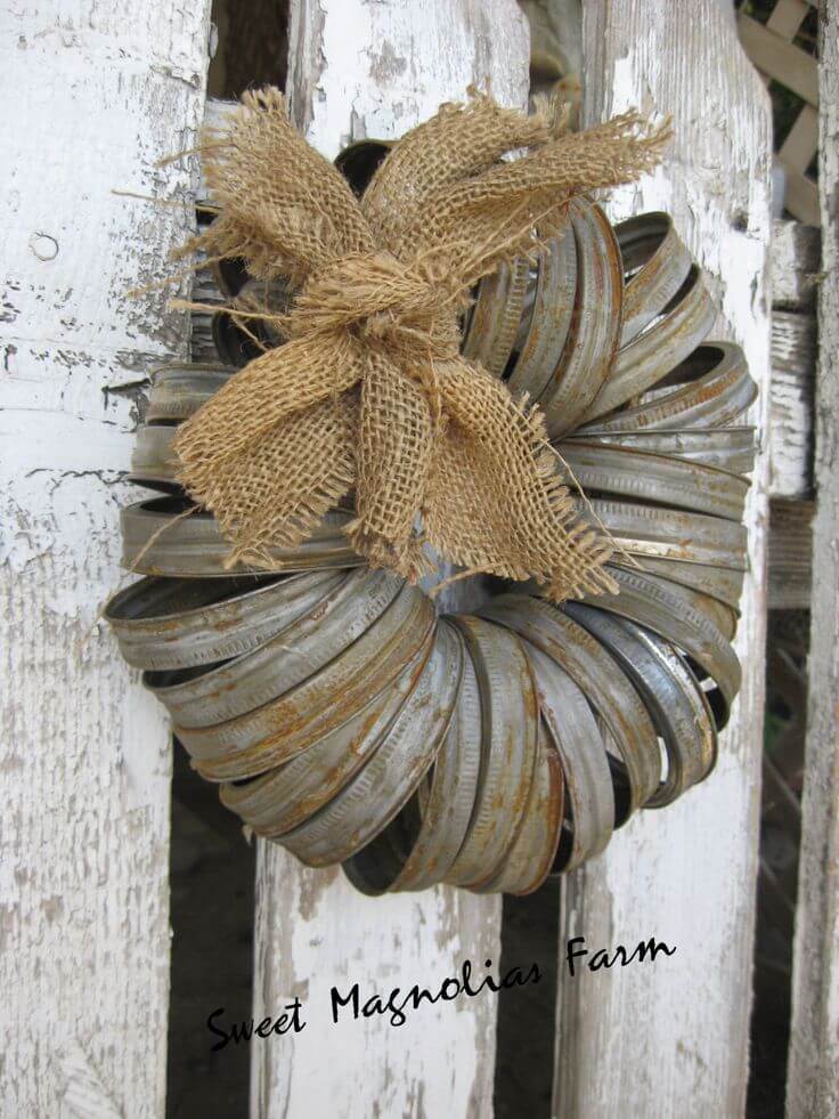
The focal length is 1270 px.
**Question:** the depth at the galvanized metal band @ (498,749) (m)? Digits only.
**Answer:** 0.36

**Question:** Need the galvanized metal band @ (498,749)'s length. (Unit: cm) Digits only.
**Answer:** 7

